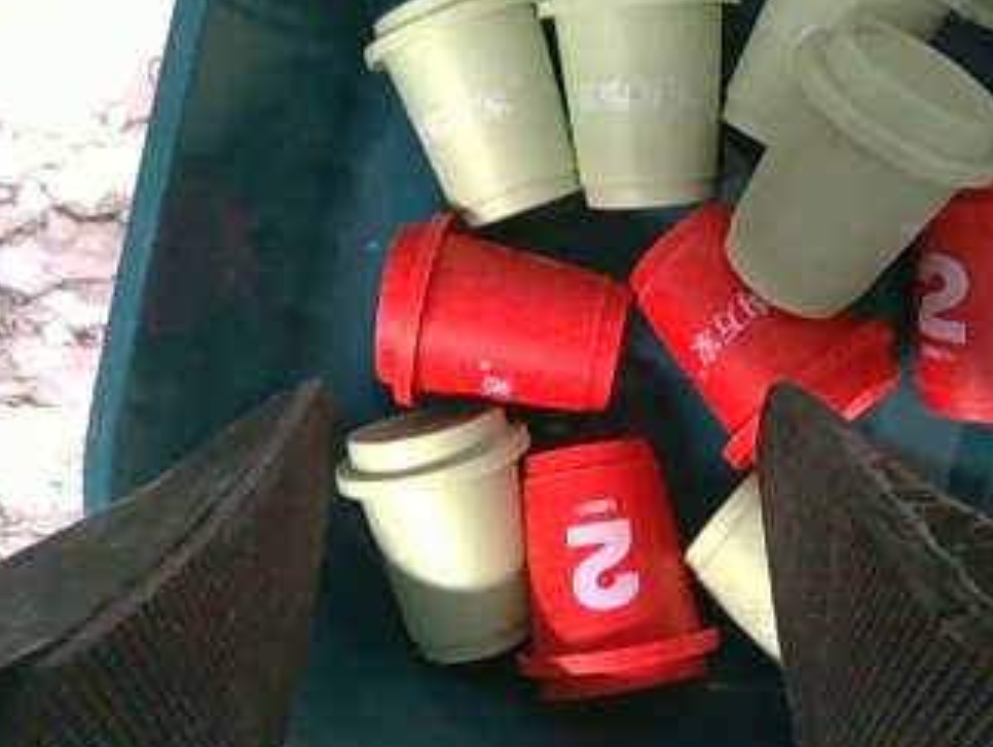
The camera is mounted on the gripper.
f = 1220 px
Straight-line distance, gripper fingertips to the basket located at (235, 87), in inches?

approximately 3.5 in

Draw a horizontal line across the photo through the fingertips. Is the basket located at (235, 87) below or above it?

above

